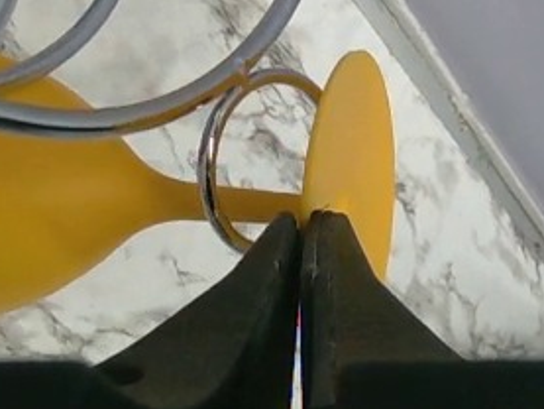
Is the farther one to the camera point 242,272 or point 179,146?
point 179,146

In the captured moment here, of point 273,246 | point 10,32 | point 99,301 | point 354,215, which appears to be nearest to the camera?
point 273,246

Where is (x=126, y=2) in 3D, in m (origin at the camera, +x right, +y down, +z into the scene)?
(-0.077, -0.108, 0.413)

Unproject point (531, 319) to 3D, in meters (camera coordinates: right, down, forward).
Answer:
(0.235, 0.104, 0.689)

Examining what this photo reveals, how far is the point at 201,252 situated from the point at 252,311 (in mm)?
363

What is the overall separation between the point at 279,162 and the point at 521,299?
0.31 meters

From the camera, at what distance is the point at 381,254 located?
195 millimetres

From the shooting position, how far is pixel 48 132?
0.14 meters

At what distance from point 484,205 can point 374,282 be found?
0.55 m

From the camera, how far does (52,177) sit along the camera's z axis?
18.4 centimetres

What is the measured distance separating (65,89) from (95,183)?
3.0 cm

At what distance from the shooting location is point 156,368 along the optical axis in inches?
3.05

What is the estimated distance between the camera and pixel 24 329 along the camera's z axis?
0.40 metres

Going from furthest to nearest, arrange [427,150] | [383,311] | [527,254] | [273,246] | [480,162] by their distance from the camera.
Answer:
[527,254] → [480,162] → [427,150] → [273,246] → [383,311]

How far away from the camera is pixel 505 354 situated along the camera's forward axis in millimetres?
666

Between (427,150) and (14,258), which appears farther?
(427,150)

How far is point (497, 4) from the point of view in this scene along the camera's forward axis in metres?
0.51

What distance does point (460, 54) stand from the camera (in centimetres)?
57.6

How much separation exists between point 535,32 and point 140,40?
27.3 centimetres

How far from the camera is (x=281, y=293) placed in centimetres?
10.1

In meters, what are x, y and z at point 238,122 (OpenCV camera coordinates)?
(-0.019, -0.050, 0.466)

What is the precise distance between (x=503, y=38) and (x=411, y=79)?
0.242 ft

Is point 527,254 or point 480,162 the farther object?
point 527,254
